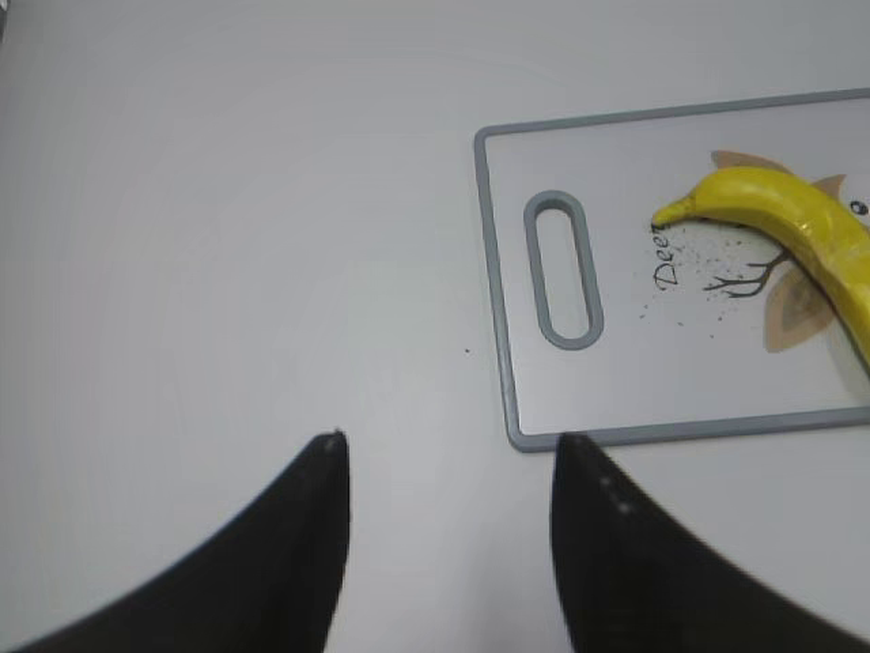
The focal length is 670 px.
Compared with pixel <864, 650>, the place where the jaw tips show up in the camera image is higher.
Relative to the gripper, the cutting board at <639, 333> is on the right.
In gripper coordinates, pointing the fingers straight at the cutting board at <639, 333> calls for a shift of 11.7 centimeters to the right and 8.3 centimeters down.
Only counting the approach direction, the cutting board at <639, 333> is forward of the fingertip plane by 27.0 centimeters.
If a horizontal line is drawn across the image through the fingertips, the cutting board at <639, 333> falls above it.
